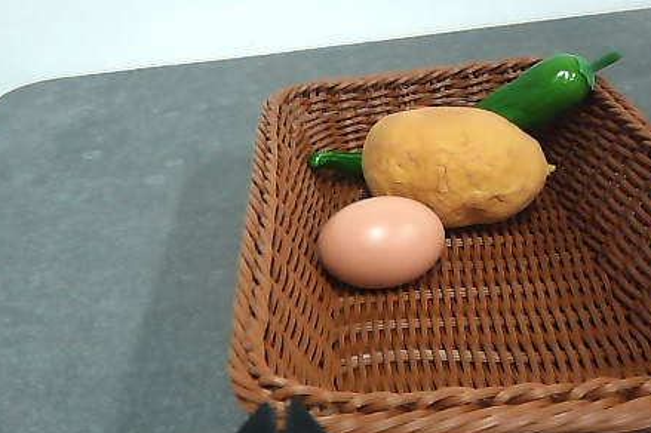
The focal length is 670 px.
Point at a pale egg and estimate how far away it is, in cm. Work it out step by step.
Pixel: (381, 240)
Endpoints: (318, 242), (444, 242)
Size in the image = 444 - 318 = 126 px
Real size ≈ 6.0 cm
Distance = focal length * real size / size in the image = 670 * 6.0 / 126 = 31.9 cm
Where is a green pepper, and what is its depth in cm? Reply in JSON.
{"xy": [543, 88], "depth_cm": 36.7}
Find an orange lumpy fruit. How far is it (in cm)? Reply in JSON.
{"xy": [455, 165], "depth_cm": 32.6}
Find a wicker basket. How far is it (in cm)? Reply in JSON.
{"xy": [464, 415], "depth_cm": 19.2}
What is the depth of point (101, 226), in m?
0.433
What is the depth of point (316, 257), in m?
0.329
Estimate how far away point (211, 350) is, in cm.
32.1
